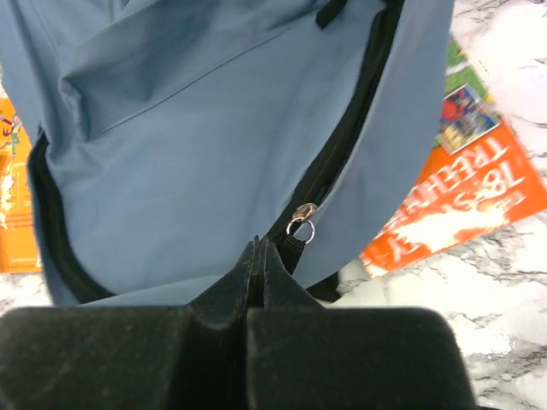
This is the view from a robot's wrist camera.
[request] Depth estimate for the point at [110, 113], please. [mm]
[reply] Around 276 millimetres
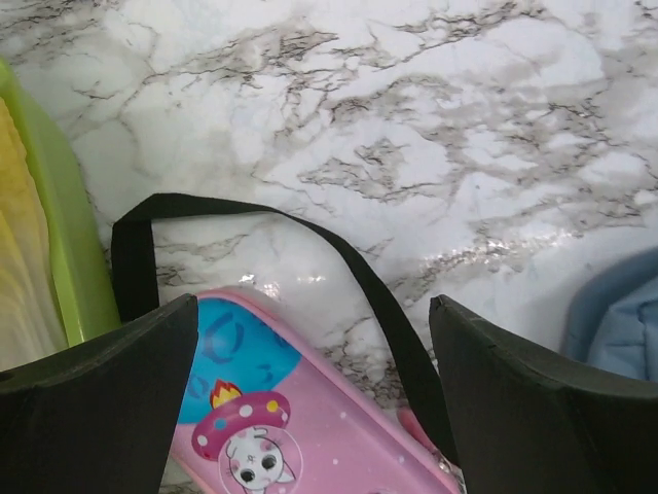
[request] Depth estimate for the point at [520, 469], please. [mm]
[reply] Around 80 millimetres
